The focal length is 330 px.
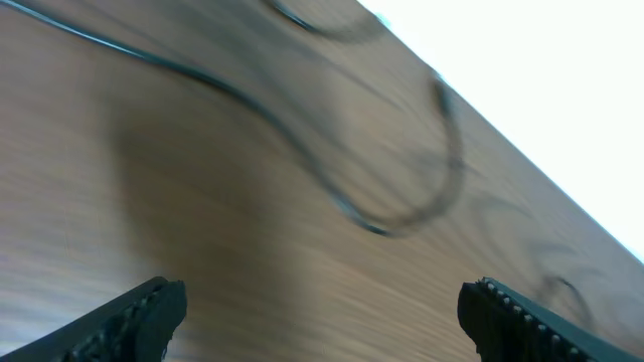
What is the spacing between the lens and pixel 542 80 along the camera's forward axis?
11.36 inches

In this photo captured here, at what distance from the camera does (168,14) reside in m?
0.21

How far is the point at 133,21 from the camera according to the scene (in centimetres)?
19.6

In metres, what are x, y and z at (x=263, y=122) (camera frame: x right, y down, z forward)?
(-0.043, -0.042, 0.230)

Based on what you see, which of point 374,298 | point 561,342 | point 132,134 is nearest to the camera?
point 561,342

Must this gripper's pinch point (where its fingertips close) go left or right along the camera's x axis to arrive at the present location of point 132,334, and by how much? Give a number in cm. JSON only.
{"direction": "left", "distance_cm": 4.5}

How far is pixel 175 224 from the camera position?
0.20m

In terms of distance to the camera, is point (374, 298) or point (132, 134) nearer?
point (132, 134)

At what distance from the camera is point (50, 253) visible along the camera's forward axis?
0.537ft

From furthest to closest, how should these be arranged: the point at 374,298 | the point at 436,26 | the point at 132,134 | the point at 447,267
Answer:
the point at 447,267 → the point at 436,26 → the point at 374,298 → the point at 132,134

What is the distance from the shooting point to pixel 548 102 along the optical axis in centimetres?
30.7

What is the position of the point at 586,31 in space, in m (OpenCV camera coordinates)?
(0.193, -0.111, 0.239)

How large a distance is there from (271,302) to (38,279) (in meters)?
0.12

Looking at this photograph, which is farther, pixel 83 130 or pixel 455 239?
pixel 455 239

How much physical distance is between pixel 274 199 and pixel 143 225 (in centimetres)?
8.1

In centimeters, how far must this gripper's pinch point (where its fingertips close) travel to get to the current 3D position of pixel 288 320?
14.3

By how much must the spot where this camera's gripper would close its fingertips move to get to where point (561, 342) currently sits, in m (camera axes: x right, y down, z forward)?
(0.047, -0.002, -0.032)

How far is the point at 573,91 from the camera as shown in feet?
0.94

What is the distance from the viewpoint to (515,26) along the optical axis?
10.02 inches

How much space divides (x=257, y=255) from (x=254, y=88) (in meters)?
0.12

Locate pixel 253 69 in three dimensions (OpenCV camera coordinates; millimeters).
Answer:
(-50, -79, 231)

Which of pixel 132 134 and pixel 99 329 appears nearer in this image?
pixel 99 329

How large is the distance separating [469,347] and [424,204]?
0.14 m

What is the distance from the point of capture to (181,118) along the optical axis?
0.668 ft

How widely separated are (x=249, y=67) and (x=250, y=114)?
0.110ft

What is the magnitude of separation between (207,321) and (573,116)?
1.188 ft

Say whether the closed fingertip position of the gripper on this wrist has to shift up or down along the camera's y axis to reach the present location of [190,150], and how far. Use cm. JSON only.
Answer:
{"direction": "up", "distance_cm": 5.3}
